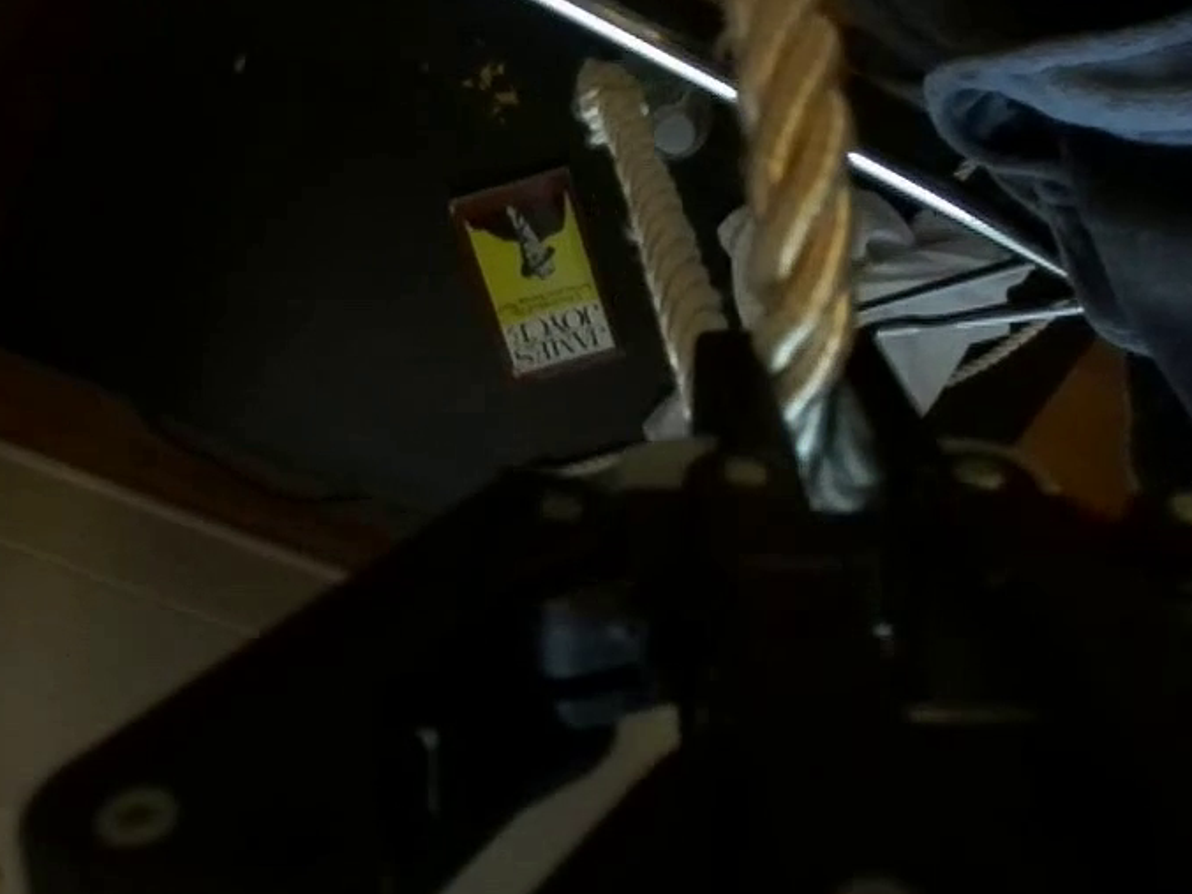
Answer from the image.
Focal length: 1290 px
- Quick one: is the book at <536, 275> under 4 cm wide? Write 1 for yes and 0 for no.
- 0
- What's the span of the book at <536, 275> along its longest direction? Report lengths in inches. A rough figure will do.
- About 7 in
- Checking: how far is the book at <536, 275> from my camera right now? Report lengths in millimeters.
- About 1157 mm
